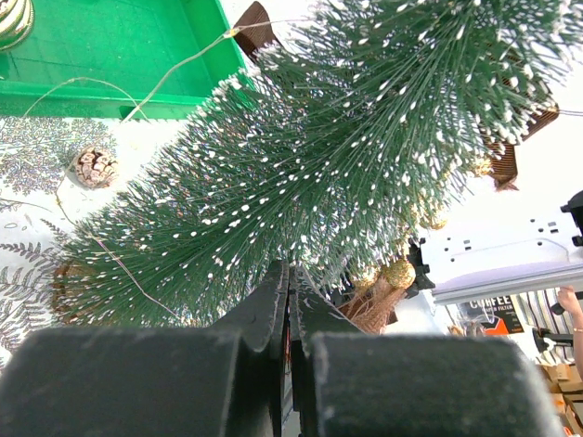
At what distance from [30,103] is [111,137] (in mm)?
86

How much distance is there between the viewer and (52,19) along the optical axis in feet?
1.239

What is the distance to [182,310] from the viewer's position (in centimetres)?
18.3

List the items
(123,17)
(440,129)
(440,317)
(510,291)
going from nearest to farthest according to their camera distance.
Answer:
(440,129), (123,17), (510,291), (440,317)

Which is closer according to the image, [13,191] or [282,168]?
[282,168]

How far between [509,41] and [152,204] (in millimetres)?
169

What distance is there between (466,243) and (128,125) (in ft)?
1.570

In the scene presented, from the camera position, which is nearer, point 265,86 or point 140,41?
point 265,86

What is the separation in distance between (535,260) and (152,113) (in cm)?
52.6

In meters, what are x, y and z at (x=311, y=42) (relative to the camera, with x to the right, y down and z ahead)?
(0.008, -0.074, 0.151)

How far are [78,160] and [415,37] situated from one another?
1.072 feet

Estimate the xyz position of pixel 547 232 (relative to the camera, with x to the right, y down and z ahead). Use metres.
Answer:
(0.333, 0.018, 0.466)

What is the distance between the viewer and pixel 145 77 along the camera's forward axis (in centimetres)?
44.5

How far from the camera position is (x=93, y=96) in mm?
342

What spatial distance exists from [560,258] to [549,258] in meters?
0.012

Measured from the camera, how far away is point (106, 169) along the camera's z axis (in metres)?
0.352

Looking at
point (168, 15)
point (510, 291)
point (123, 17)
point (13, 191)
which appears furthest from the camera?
point (510, 291)

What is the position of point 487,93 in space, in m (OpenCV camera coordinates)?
(0.074, -0.048, 0.136)

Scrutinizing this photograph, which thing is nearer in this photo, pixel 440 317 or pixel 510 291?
pixel 510 291

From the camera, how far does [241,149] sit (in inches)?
6.77

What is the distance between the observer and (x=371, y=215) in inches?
6.41

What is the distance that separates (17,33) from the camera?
0.975 ft

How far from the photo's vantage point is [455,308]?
1040 mm
